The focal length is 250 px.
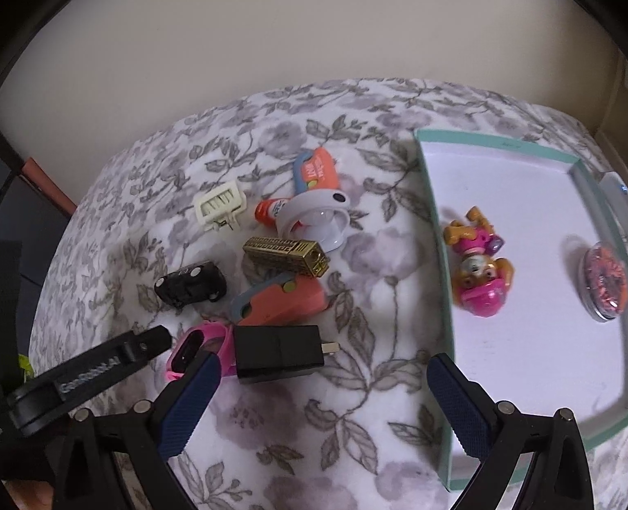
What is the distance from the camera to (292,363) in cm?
12.8

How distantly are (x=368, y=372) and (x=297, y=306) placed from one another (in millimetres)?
65

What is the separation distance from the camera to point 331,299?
0.597ft

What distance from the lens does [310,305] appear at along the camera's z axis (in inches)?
6.53

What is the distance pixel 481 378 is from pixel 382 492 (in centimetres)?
10.1

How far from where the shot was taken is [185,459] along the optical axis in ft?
0.455

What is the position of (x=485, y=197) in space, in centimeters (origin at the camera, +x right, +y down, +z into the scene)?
(15.4, -5.7, 18.8)

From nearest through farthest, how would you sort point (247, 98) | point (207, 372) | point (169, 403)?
point (169, 403) → point (207, 372) → point (247, 98)

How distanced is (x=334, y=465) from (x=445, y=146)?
29.4 centimetres

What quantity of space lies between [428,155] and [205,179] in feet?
0.885

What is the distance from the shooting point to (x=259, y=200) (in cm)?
25.1

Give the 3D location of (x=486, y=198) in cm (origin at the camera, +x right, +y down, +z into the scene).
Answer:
(15.6, -5.6, 18.7)

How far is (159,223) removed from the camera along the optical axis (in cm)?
28.4

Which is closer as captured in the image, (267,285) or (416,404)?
(416,404)

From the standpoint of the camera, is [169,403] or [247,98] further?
[247,98]

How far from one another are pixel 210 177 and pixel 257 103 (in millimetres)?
194

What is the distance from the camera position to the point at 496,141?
7.56 inches

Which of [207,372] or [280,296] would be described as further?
[280,296]

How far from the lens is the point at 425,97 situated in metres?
0.288

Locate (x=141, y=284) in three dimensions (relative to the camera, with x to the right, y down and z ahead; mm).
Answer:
(-203, 29, 244)

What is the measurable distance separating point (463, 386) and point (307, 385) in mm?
112

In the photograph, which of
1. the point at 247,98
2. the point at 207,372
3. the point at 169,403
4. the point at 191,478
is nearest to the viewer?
the point at 169,403

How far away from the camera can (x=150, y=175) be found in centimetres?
37.4
